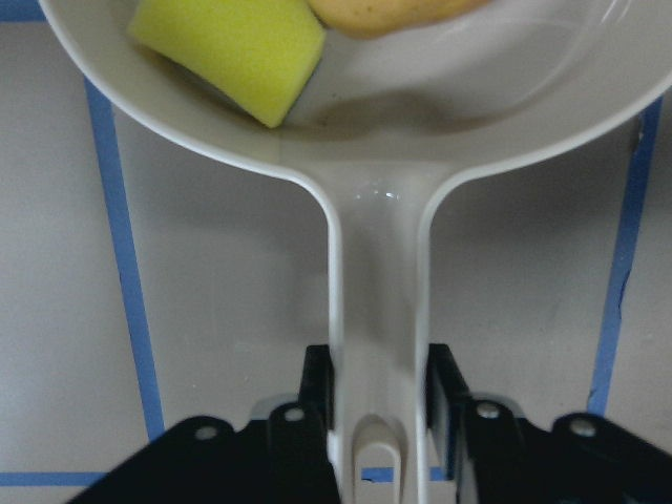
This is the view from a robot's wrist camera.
For the point at (171, 78) versus the point at (645, 154), the deeper object is the point at (645, 154).
From the viewpoint of this photo, the point at (587, 345) is 25.0 cm away.
Comparing how far the point at (214, 96) and the point at (153, 478) are from the camera, the farther is the point at (214, 96).
The point at (636, 162) sits 22.1 cm from the camera.
In this image, the depth of the point at (446, 143) is roughly 18.2 cm.
